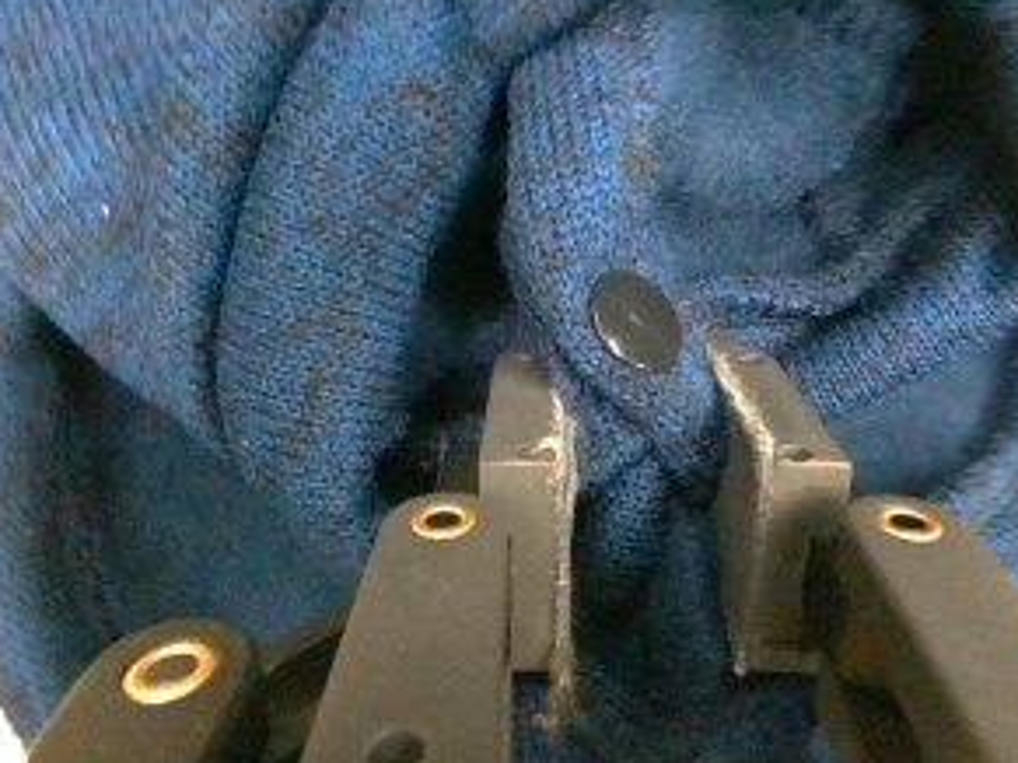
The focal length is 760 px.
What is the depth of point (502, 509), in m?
0.076
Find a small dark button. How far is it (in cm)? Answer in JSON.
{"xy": [634, 323], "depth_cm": 8.9}
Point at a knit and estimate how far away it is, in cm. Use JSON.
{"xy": [257, 197], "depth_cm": 8.4}
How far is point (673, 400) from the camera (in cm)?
8.8
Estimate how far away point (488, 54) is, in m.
0.088
